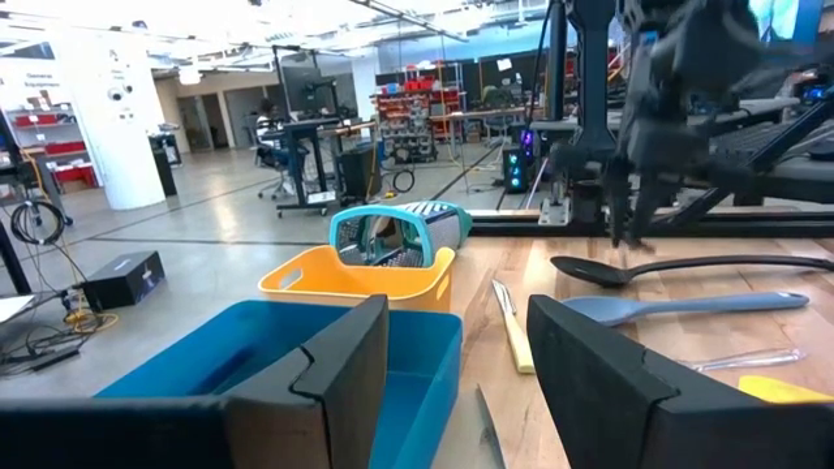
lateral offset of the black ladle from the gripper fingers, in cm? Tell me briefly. Roughly 19.1 cm to the right.
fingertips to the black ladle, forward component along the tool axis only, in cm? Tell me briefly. Estimated 30.5 cm.
